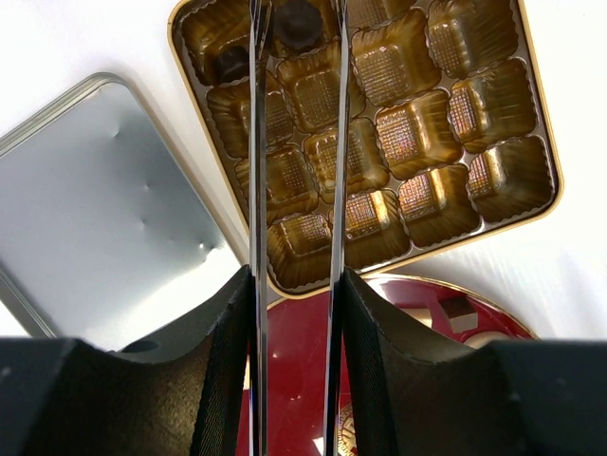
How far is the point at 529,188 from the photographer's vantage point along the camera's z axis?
0.753ft

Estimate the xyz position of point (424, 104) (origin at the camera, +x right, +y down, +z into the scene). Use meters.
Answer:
(0.075, -0.078, 0.231)

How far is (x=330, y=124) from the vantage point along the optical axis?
0.245 metres

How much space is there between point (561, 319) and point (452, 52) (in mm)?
216

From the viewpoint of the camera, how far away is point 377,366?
0.070 metres

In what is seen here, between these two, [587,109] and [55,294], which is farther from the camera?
[55,294]

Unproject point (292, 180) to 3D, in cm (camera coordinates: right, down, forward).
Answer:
(-0.8, -3.4, 25.7)

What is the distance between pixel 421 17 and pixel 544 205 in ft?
0.416

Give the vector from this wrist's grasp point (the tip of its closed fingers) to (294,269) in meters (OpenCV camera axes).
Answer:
(-0.003, 0.008, 0.099)

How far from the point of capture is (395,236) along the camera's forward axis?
0.805 ft

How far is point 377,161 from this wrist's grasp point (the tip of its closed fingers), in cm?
11.2

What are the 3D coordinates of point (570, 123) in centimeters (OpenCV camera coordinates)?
(18.2, -7.3, 25.2)

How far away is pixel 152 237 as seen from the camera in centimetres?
28.7

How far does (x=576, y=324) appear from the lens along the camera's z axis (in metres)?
0.285

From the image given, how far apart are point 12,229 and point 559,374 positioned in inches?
14.32

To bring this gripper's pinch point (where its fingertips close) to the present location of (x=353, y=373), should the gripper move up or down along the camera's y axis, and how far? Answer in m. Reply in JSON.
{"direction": "down", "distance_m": 0.021}

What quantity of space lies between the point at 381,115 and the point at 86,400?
9.28 inches

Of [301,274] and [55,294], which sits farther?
[55,294]

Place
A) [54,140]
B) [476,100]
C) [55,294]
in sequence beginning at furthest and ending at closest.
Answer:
[55,294] → [54,140] → [476,100]

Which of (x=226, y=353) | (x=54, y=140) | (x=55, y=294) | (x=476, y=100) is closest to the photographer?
(x=226, y=353)

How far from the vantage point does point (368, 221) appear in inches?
10.53

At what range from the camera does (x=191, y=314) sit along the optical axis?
94mm

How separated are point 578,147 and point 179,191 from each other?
0.285m

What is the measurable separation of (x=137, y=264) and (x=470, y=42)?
28.1 cm

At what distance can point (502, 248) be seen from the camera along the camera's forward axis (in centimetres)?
27.4

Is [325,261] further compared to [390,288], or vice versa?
[390,288]

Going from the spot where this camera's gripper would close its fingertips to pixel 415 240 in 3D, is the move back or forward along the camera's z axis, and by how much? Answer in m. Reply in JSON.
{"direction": "forward", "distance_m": 0.083}
